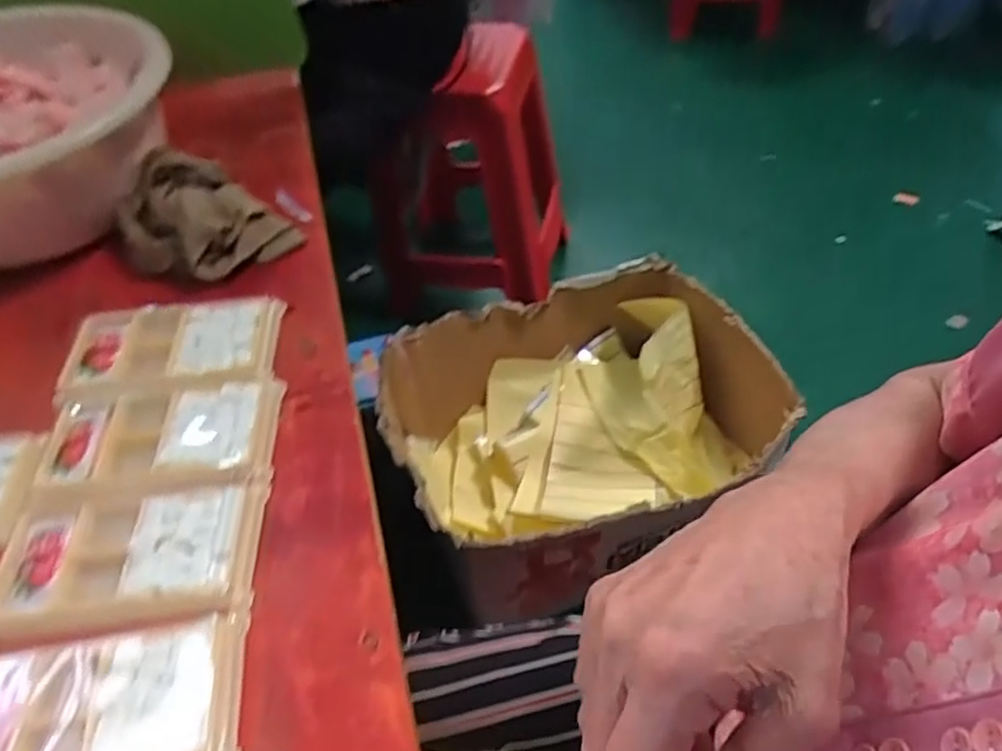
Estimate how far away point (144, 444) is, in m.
0.410
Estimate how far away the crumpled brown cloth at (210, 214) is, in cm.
50.5
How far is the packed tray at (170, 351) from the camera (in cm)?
45.7
